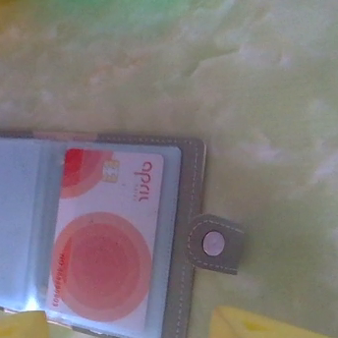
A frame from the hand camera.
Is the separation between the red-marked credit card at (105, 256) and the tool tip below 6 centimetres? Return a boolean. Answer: false
